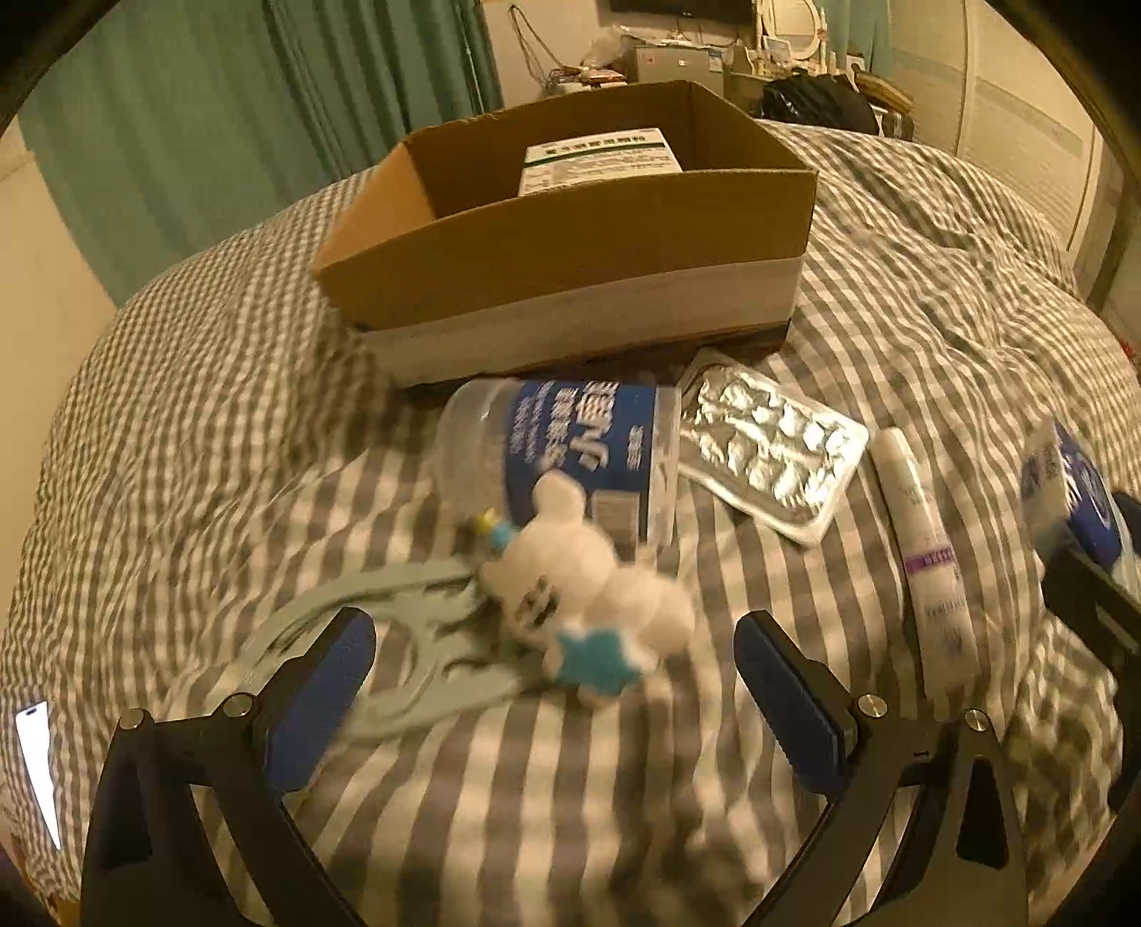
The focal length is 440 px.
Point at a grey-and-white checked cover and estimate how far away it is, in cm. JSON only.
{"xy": [235, 458], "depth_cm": 25.6}
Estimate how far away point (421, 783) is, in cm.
9.8
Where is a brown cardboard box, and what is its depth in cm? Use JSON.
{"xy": [469, 278], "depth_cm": 16.2}
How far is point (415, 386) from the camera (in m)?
0.222
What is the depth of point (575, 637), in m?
0.123
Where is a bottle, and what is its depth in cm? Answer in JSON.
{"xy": [612, 436], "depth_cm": 14.2}
